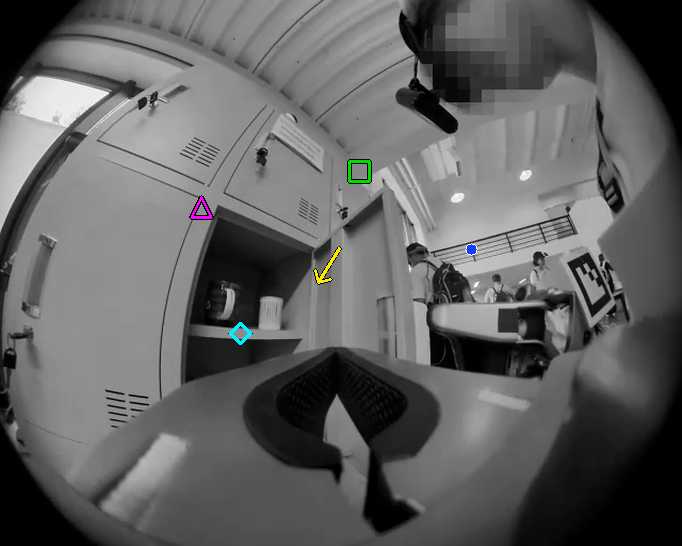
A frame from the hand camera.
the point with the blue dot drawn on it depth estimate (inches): 186.9
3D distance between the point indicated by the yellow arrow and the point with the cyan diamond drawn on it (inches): 8.1
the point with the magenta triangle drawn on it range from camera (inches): 8.5
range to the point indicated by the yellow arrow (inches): 15.3
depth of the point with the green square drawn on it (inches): 66.4
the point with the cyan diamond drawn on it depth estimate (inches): 9.2
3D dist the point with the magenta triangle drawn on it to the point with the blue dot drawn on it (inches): 264.7
